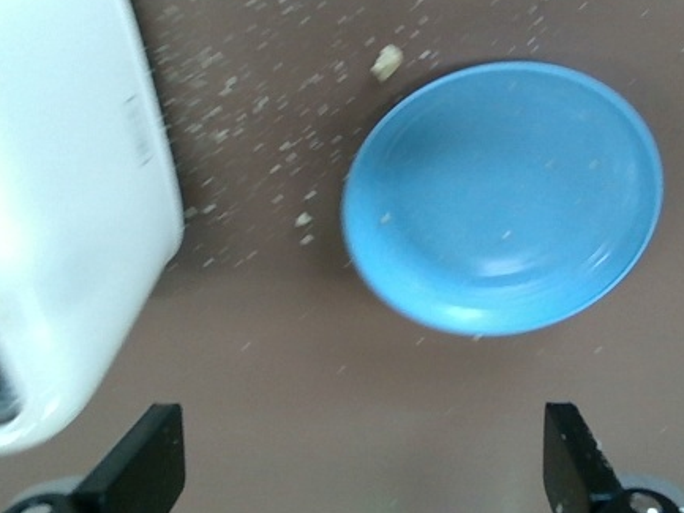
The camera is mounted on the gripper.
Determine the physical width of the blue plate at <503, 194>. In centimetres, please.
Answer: 19.8 cm
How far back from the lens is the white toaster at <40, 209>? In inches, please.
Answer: 9.3 in
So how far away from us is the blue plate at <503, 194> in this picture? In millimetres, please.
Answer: 398 mm
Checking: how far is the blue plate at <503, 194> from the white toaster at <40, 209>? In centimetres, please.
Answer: 26.2 cm
